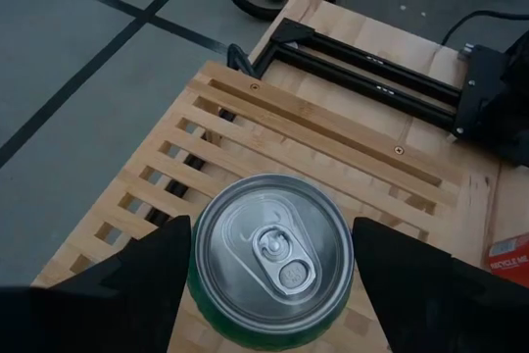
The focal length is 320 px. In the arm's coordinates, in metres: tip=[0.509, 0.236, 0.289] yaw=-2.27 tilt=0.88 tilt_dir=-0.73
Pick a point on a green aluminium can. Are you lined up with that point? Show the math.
Green aluminium can: at (271, 271)
Going straight down, the gripper lands at: (280, 235)
Gap right in the picture ≈ -0.003 m
Gap up in the picture ≈ -0.013 m
Picture right, in the arm's axes = (cos(yaw), sin(yaw)) = (cos(-2.27), sin(-2.27)) = (-0.644, -0.765)
Picture up, in the arm's axes = (-sin(yaw), cos(yaw)) = (0.765, -0.644)
Move = gap right * picture right + gap up * picture up = -0.003 * (-0.644, -0.765) + (-0.013) * (0.765, -0.644) = (-0.008, 0.011) m
Goal = tip + move = (0.509, 0.236) + (-0.008, 0.011) = (0.501, 0.247) m
Distance to move = sqrt((-0.008)^2 + 0.011^2) = 0.014 m
Lined up (within 0.02 m)? 0.014 < 0.02, so yes
